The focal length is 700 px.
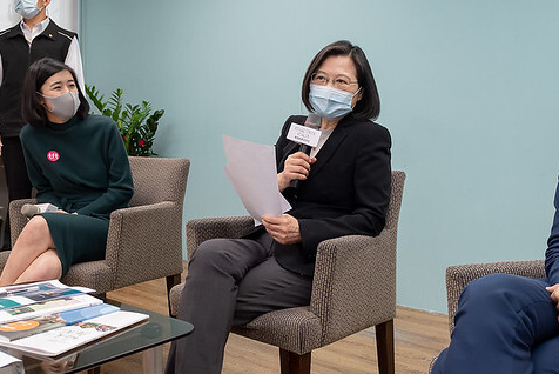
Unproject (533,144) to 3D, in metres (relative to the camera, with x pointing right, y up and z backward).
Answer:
(1.18, 0.20, -3.25)

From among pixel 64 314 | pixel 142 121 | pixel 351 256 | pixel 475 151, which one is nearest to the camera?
pixel 64 314

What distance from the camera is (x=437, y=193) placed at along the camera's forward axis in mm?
3618

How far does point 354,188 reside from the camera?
2.21m

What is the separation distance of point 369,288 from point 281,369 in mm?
678

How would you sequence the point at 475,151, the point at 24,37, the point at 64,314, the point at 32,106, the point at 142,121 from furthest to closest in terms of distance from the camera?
the point at 142,121 > the point at 24,37 > the point at 475,151 > the point at 32,106 > the point at 64,314

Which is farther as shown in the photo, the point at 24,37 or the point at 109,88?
the point at 109,88

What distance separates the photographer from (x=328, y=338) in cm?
195

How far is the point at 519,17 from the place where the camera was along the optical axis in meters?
3.27

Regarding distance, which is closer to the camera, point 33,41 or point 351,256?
point 351,256

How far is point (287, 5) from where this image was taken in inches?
167

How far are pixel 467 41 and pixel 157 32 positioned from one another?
2.40m

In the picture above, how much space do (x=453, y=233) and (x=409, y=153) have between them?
19.3 inches

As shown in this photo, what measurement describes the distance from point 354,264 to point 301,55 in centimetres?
236

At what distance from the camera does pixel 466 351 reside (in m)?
1.25

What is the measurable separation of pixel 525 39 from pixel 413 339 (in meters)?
1.47

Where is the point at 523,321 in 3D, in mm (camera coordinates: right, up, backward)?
(451, -249, -1273)

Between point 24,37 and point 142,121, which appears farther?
point 142,121

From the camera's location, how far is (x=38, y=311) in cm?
148

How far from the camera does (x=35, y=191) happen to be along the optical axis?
295cm

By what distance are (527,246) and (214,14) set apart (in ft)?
8.33

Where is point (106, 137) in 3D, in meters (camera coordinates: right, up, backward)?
(-0.68, 0.19, -2.80)

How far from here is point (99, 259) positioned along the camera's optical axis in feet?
8.65
